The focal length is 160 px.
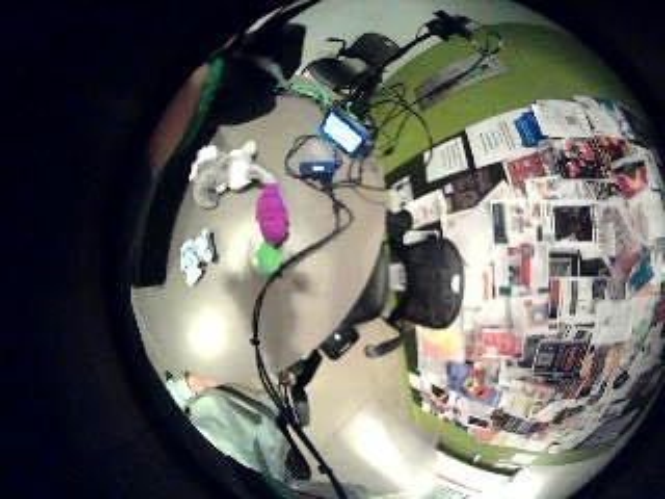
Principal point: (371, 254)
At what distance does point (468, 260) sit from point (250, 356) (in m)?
0.974

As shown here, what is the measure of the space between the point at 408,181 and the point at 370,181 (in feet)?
2.200

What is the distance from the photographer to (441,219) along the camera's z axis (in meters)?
0.873

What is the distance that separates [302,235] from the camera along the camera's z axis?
35.3cm

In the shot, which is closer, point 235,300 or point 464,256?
point 235,300

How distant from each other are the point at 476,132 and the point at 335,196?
0.807 meters

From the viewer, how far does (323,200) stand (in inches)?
15.11

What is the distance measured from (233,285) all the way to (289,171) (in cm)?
29.1

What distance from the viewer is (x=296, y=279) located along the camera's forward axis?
1.118ft

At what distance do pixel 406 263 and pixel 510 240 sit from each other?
21.47 inches

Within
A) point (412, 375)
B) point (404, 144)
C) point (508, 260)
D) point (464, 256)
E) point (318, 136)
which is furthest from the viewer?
point (412, 375)

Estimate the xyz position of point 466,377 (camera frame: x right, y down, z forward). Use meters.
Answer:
(0.678, 0.885, 0.828)

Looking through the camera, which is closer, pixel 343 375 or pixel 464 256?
pixel 464 256

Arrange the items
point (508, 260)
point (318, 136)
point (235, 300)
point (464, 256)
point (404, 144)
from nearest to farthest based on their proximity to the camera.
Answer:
1. point (235, 300)
2. point (318, 136)
3. point (508, 260)
4. point (464, 256)
5. point (404, 144)

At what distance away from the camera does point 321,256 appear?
0.379 metres

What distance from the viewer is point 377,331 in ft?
4.013

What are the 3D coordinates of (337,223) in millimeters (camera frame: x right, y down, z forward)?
(-92, -83, 404)

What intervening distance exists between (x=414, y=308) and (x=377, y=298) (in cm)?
24.0

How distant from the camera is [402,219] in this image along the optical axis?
1049 millimetres

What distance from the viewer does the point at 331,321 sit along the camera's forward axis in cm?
38.8

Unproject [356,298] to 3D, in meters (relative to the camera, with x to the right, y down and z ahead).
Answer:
(-0.046, 0.123, 0.438)

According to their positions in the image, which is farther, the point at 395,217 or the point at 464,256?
the point at 395,217

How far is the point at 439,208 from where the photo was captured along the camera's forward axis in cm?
87.1
